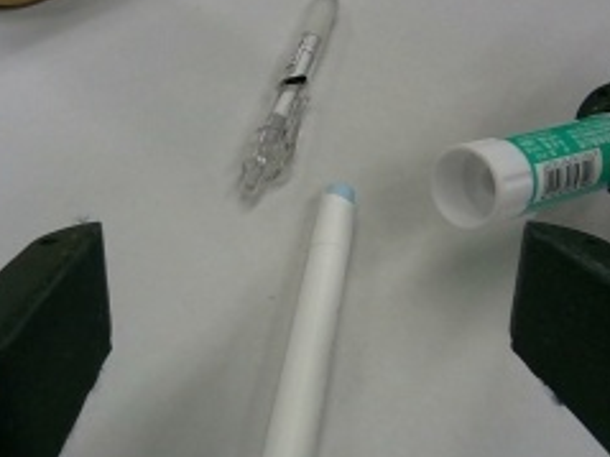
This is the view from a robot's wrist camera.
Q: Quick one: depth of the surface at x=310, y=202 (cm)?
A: 19.9 centimeters
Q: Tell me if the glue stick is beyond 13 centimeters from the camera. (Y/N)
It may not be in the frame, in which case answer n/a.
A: Y
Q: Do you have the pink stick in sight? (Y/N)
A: N
